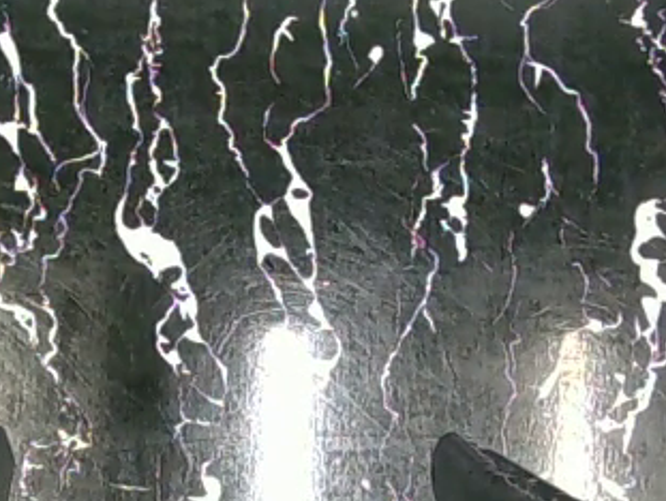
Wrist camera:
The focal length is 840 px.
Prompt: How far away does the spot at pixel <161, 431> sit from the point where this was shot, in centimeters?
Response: 32.0 centimeters.

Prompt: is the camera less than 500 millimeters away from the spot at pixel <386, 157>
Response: Yes.

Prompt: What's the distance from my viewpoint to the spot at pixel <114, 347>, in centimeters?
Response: 31.9 centimeters.

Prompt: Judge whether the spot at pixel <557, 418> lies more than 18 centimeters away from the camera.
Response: Yes.

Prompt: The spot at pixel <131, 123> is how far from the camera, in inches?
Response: 13.0 inches.

